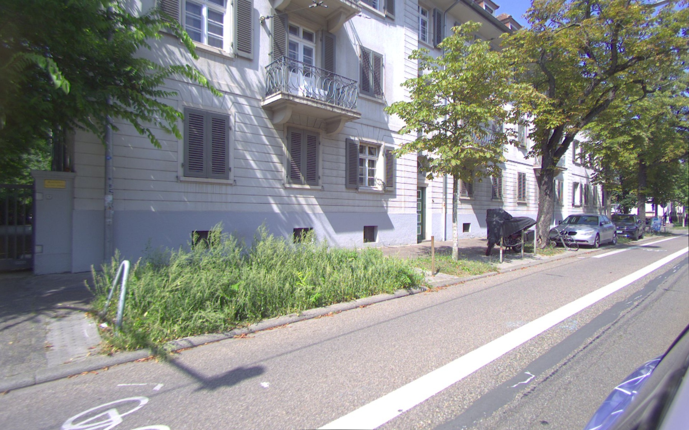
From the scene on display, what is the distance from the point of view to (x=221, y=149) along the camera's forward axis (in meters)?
9.48

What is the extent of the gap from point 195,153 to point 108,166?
202 cm

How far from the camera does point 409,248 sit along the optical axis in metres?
13.0

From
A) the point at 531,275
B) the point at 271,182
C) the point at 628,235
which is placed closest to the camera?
the point at 531,275

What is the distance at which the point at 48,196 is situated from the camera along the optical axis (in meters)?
7.18

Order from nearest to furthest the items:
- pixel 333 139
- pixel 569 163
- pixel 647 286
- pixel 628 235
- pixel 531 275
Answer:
1. pixel 647 286
2. pixel 531 275
3. pixel 333 139
4. pixel 628 235
5. pixel 569 163

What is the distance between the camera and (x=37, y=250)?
7.07 m

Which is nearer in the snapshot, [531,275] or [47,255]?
[47,255]

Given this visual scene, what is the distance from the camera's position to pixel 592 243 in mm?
16230

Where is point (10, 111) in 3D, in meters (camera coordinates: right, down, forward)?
(-4.79, -1.39, 5.18)

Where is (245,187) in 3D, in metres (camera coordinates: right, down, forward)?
(-2.64, -0.64, 9.97)

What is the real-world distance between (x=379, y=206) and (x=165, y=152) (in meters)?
7.60

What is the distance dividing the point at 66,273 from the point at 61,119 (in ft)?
10.1

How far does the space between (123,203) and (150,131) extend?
68.0 inches

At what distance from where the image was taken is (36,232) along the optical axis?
716cm

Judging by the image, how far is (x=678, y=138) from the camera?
22.9 m

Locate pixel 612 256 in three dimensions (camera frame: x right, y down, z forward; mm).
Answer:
(9168, 1477, 12008)

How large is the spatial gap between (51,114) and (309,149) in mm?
6665

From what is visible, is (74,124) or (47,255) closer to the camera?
(74,124)

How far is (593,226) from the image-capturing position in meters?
15.4

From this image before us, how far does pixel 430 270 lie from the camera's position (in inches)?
342

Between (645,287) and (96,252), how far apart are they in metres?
11.1
